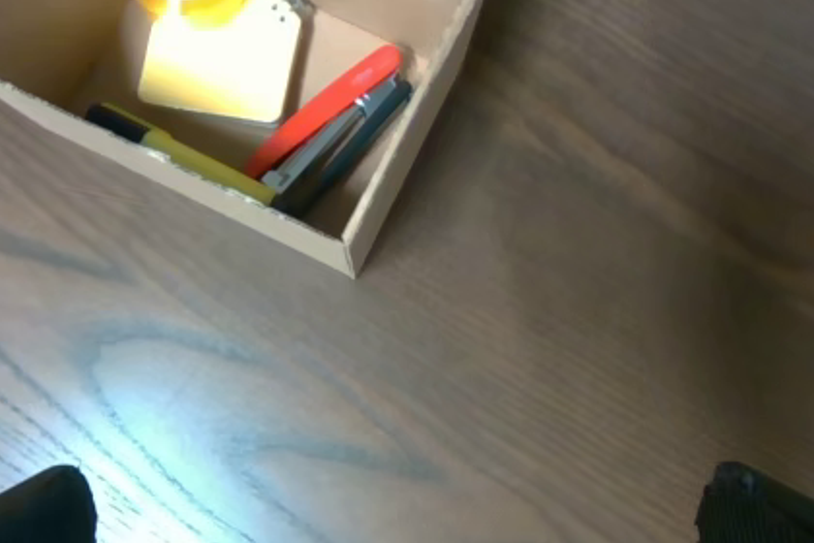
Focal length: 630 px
1. Which sideways move, left or right, gets the gripper away from the box seen at (31, 22)?
right
2. If a person nudged the yellow highlighter seen at (109, 113) into line with the gripper, toward which side of the image would they nudge it?
right
3. Picture-wise, does getting the box seen at (31, 22) to the yellow highlighter seen at (109, 113) require moving it down or up?
down
